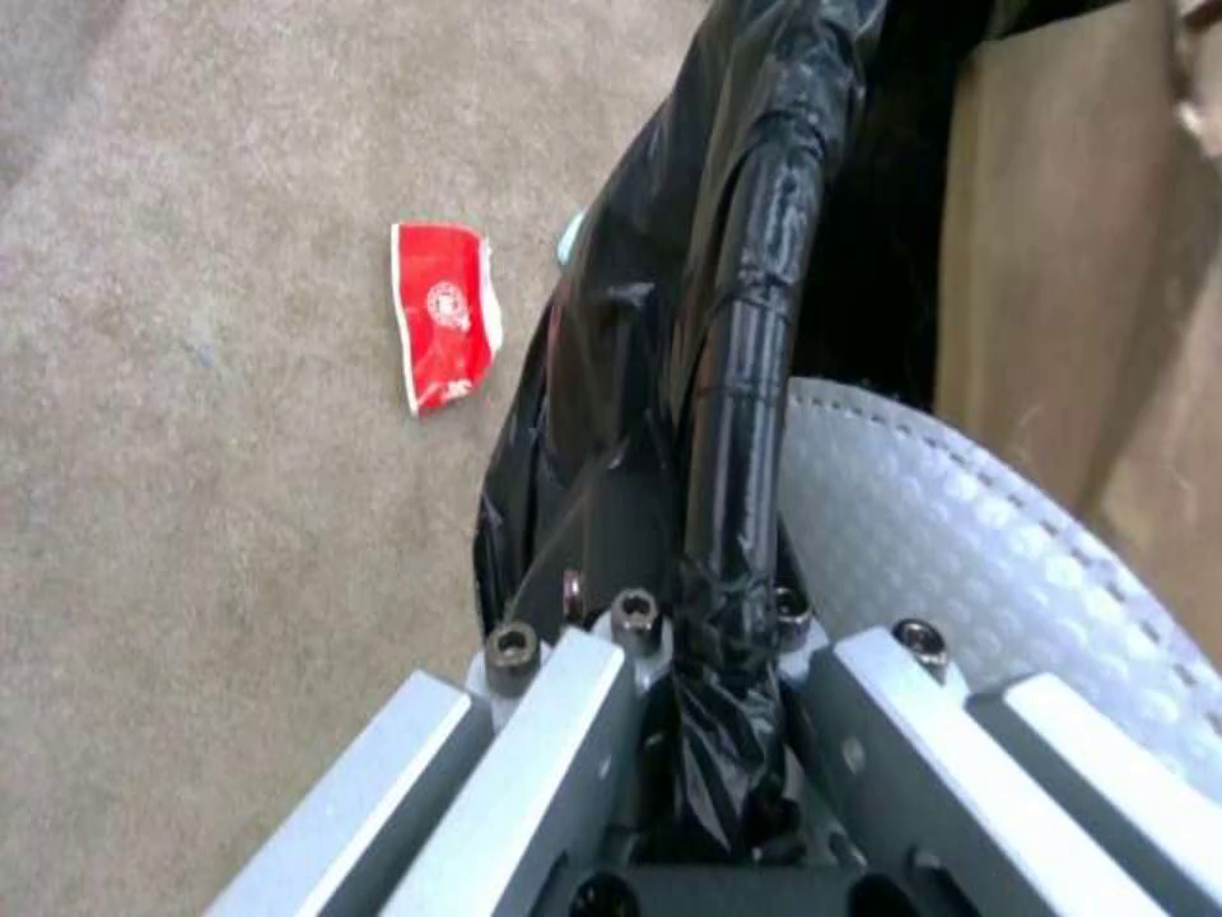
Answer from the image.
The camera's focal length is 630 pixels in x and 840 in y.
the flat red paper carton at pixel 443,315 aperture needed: 10.2 centimetres.
